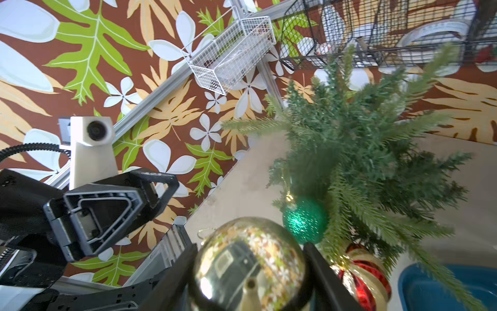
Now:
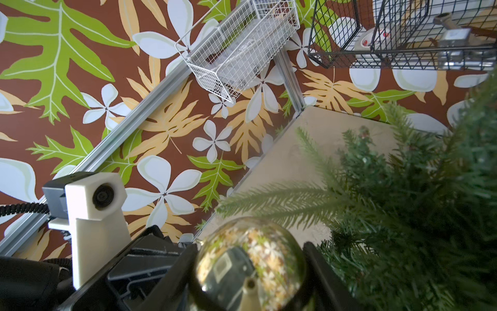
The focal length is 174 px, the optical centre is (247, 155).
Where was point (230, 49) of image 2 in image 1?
[223, 57]
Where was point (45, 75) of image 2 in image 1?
[80, 66]
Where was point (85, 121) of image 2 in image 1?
[105, 105]
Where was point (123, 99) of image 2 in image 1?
[136, 90]
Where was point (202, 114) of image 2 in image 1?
[198, 108]
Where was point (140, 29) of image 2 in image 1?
[155, 38]
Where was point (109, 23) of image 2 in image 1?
[131, 32]
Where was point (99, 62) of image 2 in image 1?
[122, 59]
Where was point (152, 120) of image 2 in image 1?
[158, 110]
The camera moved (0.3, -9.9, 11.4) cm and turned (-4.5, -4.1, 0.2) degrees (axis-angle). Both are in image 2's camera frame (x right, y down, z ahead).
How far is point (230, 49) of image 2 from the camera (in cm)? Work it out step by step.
Same point in image 1: (223, 57)
Lens distortion: small, but non-square pixels can throw off triangulation
Estimated depth ~ 49.2 cm
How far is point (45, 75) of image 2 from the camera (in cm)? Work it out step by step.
Same point in image 1: (80, 66)
Lens distortion: small, but non-square pixels can throw off triangulation
Estimated depth ~ 34.7 cm
